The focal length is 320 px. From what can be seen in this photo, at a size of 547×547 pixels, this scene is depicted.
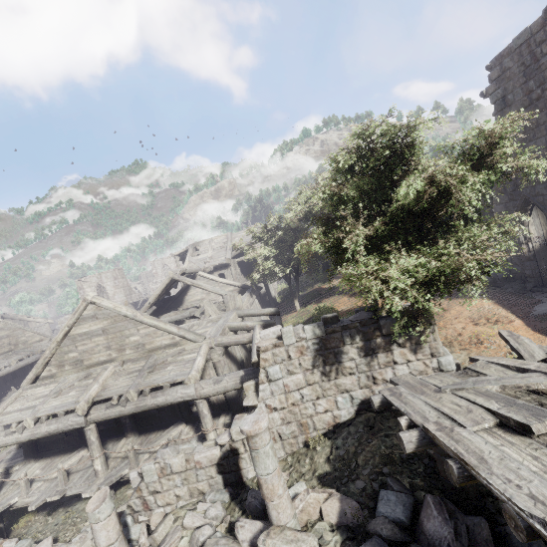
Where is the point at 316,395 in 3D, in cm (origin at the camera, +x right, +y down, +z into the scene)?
(115, 331, 891)

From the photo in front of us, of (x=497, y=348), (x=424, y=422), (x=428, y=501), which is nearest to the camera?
(x=424, y=422)

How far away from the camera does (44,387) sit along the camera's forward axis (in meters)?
13.7

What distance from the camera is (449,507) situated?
565 centimetres

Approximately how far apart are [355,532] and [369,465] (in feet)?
4.69

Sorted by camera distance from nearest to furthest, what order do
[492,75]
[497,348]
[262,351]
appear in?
1. [262,351]
2. [497,348]
3. [492,75]

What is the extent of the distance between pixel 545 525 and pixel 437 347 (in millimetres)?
6196

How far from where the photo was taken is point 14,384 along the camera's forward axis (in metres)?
26.3

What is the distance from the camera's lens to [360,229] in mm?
7794

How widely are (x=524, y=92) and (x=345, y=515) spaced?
49.1ft

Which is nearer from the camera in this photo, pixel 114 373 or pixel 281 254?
pixel 114 373

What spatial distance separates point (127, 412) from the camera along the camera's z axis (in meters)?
11.3

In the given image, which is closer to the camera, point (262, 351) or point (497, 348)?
point (262, 351)

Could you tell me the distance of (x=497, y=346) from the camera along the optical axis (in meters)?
10.7

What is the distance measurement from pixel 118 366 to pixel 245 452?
7302mm

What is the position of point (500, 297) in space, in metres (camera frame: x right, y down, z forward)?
(9.45, 0.98, 13.75)

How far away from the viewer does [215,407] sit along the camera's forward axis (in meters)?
13.3

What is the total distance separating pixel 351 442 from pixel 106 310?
10.9m

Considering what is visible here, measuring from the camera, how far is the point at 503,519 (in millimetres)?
5927

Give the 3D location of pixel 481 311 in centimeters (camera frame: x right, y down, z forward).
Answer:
(790, 142, 1254)

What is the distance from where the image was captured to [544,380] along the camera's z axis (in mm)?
5535

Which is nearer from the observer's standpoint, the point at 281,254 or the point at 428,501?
the point at 428,501

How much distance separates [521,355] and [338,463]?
4.66 m
